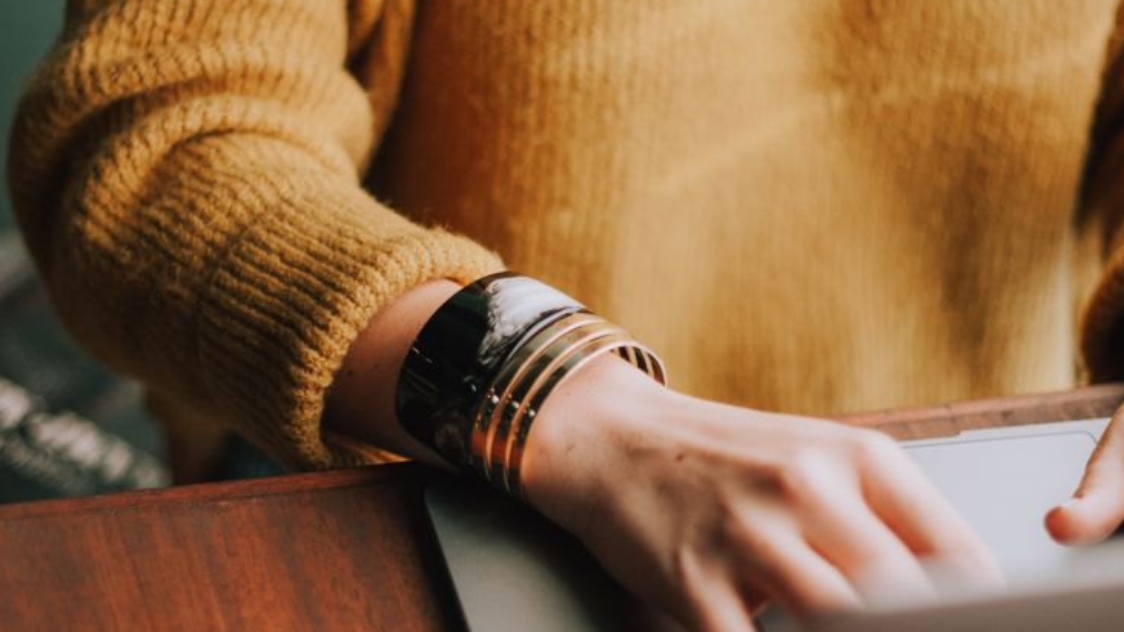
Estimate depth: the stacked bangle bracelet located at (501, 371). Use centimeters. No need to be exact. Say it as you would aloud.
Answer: Sixty-seven centimetres.
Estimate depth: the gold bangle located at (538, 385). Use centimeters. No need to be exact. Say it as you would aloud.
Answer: Sixty-seven centimetres.
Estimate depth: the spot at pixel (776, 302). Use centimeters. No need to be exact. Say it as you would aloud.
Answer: Ninety-nine centimetres.
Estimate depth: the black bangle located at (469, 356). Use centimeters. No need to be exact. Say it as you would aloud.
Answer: Sixty-eight centimetres.
